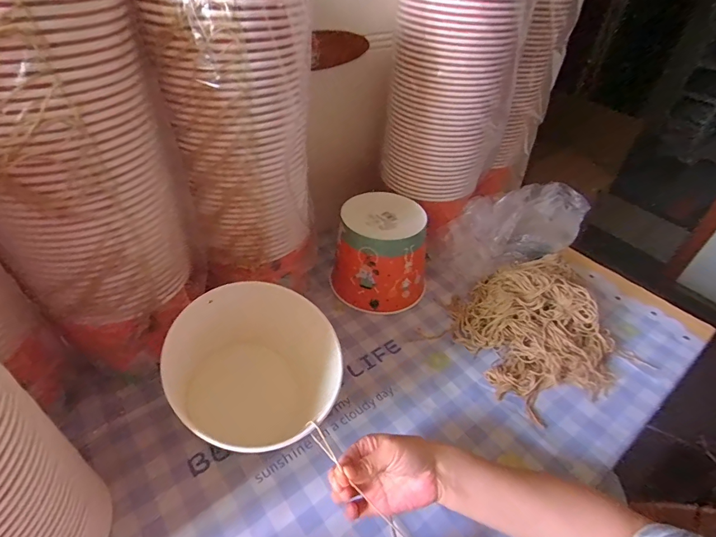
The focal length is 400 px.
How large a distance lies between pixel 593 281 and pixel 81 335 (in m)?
0.82

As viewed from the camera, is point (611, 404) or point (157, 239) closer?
point (157, 239)

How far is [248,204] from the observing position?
0.45 metres

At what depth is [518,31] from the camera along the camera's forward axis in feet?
1.68

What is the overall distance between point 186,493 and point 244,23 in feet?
1.51

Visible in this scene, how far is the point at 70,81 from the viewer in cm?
28.5

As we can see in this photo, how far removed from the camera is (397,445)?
14.67 inches

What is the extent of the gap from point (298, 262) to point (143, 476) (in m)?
0.31

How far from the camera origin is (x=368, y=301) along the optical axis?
0.63 m

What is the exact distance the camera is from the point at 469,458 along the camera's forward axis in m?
0.40

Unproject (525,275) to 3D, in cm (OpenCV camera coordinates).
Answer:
(25.8, 1.1, 60.8)

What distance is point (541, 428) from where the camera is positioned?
50.3 centimetres

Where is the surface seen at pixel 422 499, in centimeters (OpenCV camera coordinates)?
(6.1, 21.7, 37.2)

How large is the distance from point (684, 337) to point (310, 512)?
657 millimetres

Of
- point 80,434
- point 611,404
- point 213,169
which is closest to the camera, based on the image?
point 213,169

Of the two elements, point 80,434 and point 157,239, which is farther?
point 80,434

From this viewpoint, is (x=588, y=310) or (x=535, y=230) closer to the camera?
(x=588, y=310)

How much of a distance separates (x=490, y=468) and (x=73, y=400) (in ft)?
1.60

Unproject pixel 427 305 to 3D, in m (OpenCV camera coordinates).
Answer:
(0.117, 0.061, 0.663)

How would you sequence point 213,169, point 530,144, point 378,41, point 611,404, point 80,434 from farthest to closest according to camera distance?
point 530,144 → point 378,41 → point 611,404 → point 80,434 → point 213,169

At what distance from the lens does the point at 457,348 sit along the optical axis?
585 millimetres

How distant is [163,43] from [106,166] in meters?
0.12

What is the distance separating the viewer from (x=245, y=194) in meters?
0.44
